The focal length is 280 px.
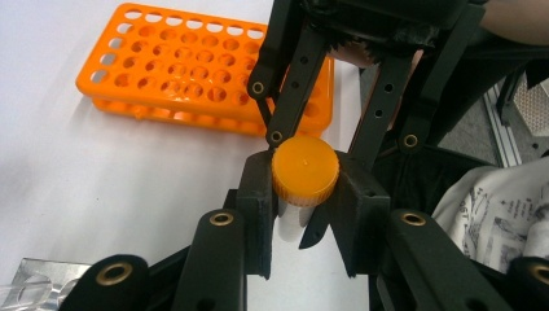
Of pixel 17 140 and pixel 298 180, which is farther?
pixel 17 140

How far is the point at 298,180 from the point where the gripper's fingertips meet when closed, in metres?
0.025

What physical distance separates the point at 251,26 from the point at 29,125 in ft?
0.835

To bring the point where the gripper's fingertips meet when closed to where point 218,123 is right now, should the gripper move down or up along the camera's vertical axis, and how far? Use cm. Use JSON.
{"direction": "up", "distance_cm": 4.0}

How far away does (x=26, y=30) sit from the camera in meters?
0.340

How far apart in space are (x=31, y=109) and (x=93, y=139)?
0.079m

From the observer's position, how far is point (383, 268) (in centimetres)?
7.5

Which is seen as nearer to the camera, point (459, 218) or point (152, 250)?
point (152, 250)

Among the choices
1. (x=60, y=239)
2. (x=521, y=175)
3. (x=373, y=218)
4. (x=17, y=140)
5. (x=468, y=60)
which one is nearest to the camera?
(x=373, y=218)

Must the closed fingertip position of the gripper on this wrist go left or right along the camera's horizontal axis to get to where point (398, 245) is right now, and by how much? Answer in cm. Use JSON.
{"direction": "right", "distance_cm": 1.9}

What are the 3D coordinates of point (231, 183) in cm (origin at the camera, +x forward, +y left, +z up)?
(28.0, 4.3, -2.7)

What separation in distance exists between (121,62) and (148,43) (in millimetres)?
35

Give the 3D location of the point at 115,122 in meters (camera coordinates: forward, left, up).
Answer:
(0.297, 0.169, 0.035)

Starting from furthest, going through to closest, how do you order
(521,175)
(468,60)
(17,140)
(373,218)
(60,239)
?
1. (468,60)
2. (521,175)
3. (17,140)
4. (60,239)
5. (373,218)

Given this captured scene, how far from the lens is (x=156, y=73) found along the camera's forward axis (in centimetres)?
27.1

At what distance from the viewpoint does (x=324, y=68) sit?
29.1cm

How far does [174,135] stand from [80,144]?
9.2 cm

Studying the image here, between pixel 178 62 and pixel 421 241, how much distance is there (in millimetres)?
275

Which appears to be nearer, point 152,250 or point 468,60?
point 152,250

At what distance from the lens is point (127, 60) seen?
10.89 inches

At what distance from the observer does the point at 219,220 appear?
73 millimetres

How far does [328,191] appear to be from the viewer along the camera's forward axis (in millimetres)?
90

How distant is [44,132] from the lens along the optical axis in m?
0.285

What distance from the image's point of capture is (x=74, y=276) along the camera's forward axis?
168mm

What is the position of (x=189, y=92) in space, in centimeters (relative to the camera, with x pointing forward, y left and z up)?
(26.8, 8.1, 6.0)

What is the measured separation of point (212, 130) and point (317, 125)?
11.4 centimetres

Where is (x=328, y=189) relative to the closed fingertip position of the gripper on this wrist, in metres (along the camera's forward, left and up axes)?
(-0.024, -0.007, -0.003)
